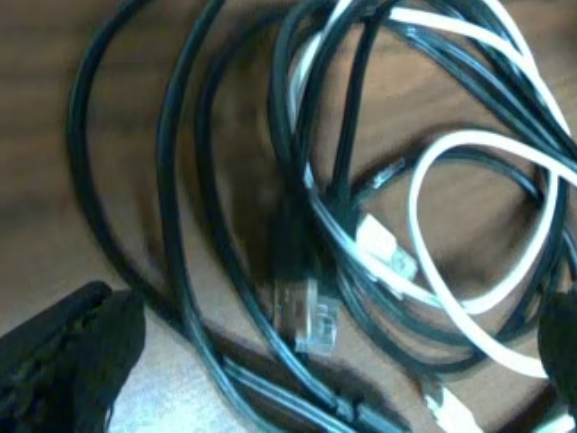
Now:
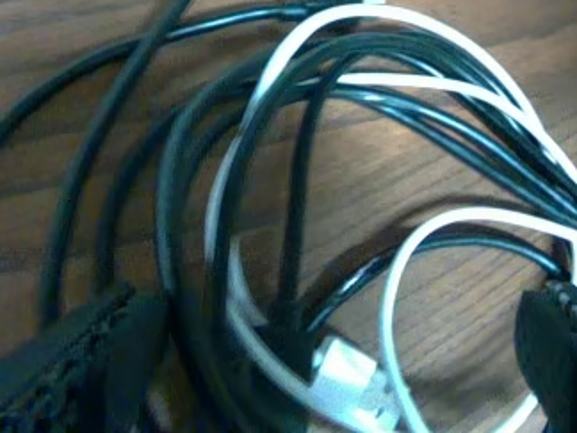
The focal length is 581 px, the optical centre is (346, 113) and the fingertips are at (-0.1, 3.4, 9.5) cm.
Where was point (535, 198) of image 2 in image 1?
[528, 132]
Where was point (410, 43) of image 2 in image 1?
out of view
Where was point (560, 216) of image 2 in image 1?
[545, 148]
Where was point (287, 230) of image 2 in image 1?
[343, 130]
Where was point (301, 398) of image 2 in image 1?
[350, 252]
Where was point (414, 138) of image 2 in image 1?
[437, 71]
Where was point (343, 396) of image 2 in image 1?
[376, 257]
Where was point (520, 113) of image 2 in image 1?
[524, 62]
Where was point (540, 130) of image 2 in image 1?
[537, 79]
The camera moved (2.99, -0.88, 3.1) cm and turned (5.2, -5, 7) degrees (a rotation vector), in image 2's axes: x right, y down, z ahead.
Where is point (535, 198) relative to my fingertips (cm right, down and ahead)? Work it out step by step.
In image 1: (528, 132)
Lens distortion: small
With the camera's turn undone = (528, 132) rotated by (-5.2, 5, -7) degrees = (591, 160)
Disparity in x = 591 - 535 = 56 px
Pixels from centre = 591 - 346 = 245 px
Depth = (focal length × move right - pixels from centre × move ahead) / disparity = (581 × 2.99 - 245 × 3.1) / 56 = (1737.19 - 759.5) / 56 = 977.69 / 56 = 17.5 cm
Right of the camera = (x - centre x) × depth / focal length = (535 - 346) × 17.5 / 581 = 5.7 cm
Down from the camera = (y - centre y) × depth / focal length = (198 - 113) × 17.5 / 581 = 2.6 cm
From the fingertips = (right, down, depth) - fingertips = (5.7, 2.6, 17.5) - (-0.1, 3.4, 9.5) = (5.8, -0.8, 8.0) cm
Would closing now pinch that exact spot? no
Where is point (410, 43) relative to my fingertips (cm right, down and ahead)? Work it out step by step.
In image 1: out of view, so can't triangulate
Depth ≈ 17.1 cm
Right of the camera = (x - centre x) × depth / focal length = (410 - 346) × 17.1 / 581 = 1.9 cm
Down from the camera = (y - centre y) × depth / focal length = (43 - 113) × 17.1 / 581 = -2.1 cm
From the fingertips = (right, down, depth) - fingertips = (1.9, -2.1, 17.1) - (-0.1, 3.4, 9.5) = (2.0, -5.5, 7.6) cm
Would closing now pinch that exact spot? no
